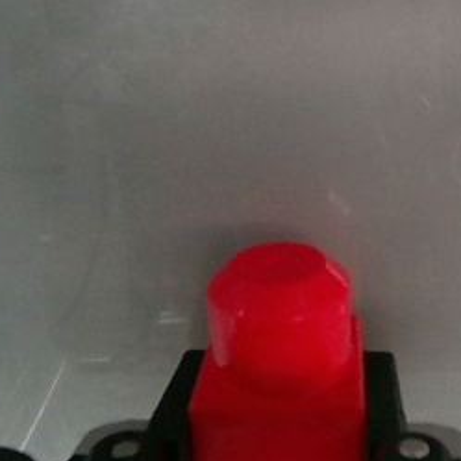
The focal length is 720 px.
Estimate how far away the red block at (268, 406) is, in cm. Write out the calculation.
Physical span ≈ 3.0 cm
Edges: (191, 406), (363, 406)
Span in pixels = 363 − 191 = 172 px
Distance = focal length × physical span ÷ span in pixels = 720 × 3.0 ÷ 172 = 12.6 cm
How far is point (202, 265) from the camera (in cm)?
14.9
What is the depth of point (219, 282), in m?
0.133
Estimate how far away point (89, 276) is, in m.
0.151
